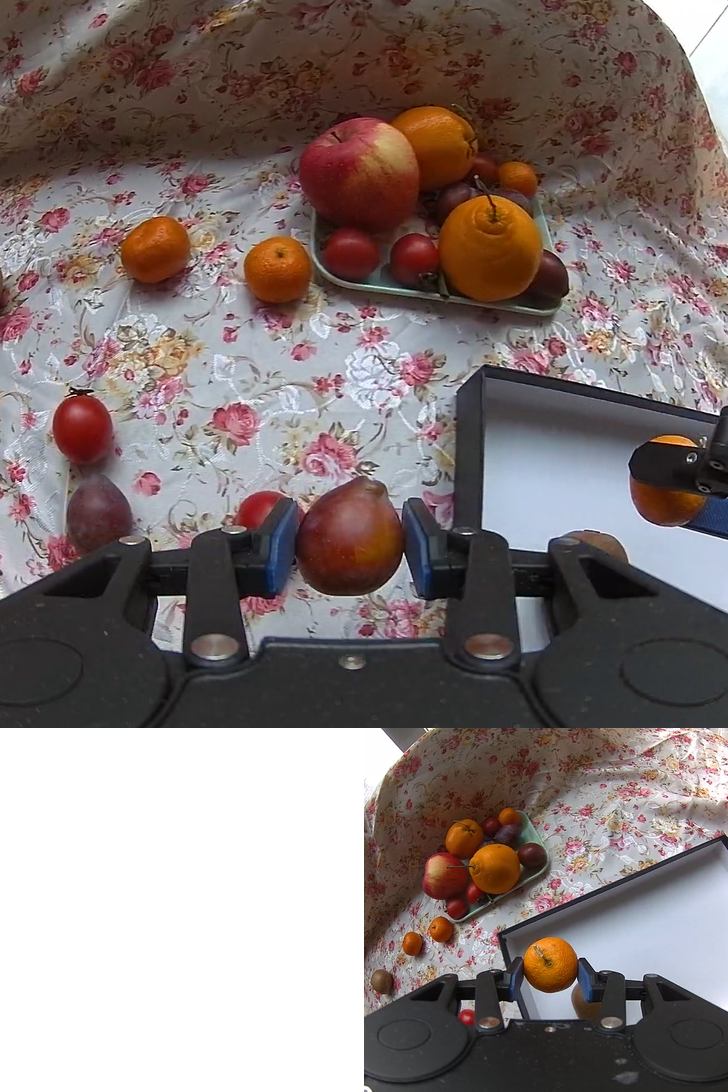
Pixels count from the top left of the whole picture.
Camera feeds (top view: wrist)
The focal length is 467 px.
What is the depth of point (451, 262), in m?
0.276
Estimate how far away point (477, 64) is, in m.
0.271
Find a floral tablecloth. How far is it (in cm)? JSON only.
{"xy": [238, 369], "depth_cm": 25.8}
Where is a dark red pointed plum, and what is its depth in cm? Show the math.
Position in the image: (350, 537)
Edges: (326, 492), (372, 591)
Apparent span = sqrt((372 - 326)^2 + (591 - 492)^2) = 109 px
True span ≈ 3.0 cm
Distance = focal length * true span / apparent span = 467 * 3.0 / 109 = 12.9 cm
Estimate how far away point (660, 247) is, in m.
0.385
